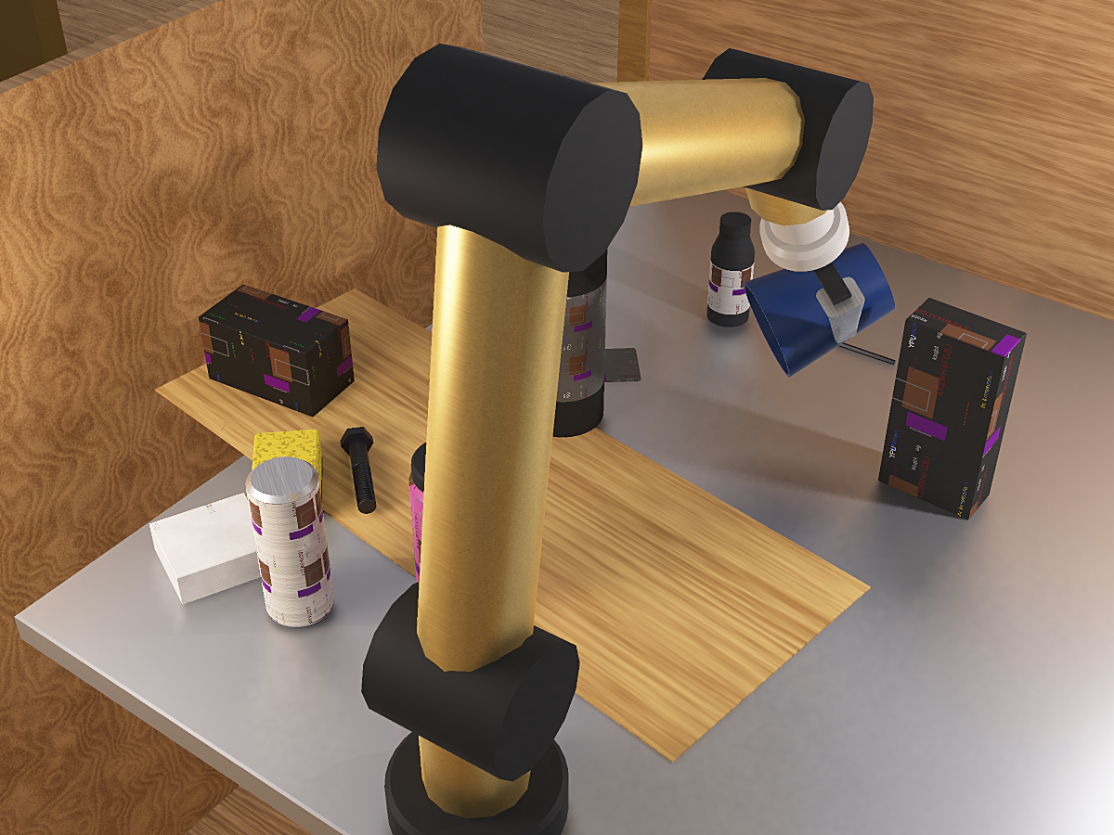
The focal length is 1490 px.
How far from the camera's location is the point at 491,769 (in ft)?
2.945

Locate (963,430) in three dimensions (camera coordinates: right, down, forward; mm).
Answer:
(330, 11, 1209)

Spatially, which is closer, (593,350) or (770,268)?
(593,350)

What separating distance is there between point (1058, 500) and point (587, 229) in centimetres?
68.4

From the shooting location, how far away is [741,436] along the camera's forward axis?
1.343m

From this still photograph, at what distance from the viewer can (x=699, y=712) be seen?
1.083 metres

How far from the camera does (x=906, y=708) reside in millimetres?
1088

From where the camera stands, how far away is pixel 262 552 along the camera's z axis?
1.110 meters

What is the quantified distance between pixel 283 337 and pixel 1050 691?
0.712 metres

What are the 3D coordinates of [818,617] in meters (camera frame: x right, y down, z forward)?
(0.204, 0.156, 1.160)

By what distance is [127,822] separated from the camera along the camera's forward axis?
5.985 ft

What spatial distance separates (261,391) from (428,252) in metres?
0.568

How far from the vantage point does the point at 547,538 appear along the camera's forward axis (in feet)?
4.044

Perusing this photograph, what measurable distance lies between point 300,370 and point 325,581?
0.262m

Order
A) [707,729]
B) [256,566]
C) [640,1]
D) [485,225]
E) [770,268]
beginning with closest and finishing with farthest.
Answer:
[485,225] < [707,729] < [256,566] < [770,268] < [640,1]

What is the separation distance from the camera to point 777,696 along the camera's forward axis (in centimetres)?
109.8

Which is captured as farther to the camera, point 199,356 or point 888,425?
point 199,356
